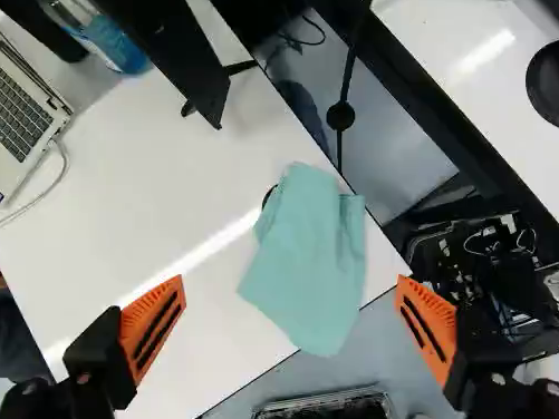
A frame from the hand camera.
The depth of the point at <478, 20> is 254 millimetres.
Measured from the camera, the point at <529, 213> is 248 millimetres away.
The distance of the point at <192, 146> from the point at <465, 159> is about 414 millimetres.
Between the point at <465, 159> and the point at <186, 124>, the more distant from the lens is the point at <186, 124>.
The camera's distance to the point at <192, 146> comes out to 461 millimetres.
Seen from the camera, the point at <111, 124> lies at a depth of 487 millimetres.
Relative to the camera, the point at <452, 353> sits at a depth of 112 millimetres.
